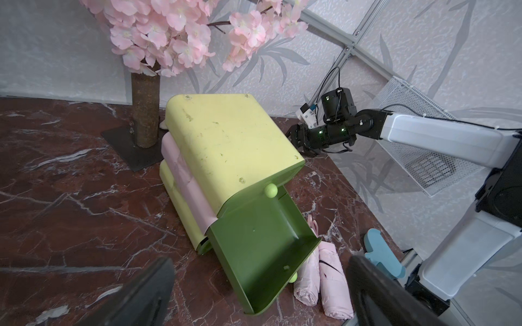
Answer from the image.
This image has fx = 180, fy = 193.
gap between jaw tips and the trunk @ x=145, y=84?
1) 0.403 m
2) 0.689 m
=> 1
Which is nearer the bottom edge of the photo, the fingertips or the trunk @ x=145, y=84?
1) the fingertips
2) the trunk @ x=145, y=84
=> 1
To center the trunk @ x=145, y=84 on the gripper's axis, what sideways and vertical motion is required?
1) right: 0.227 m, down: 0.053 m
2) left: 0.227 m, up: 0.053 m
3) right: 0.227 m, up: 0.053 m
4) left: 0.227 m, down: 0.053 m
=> 2
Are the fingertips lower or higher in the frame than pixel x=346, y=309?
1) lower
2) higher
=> 2
